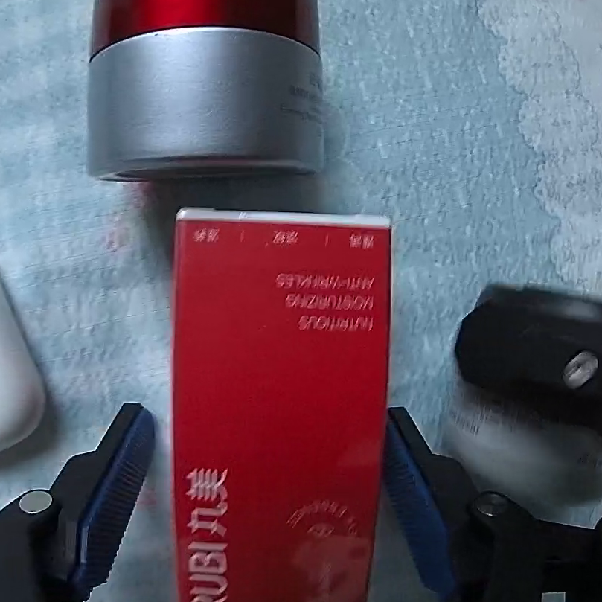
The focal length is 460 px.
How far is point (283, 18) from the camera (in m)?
0.077
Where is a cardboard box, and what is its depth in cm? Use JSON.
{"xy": [280, 298], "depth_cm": 8.2}
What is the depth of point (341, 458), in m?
0.082
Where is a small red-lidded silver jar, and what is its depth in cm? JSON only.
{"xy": [205, 79], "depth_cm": 7.4}
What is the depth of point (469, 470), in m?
0.095
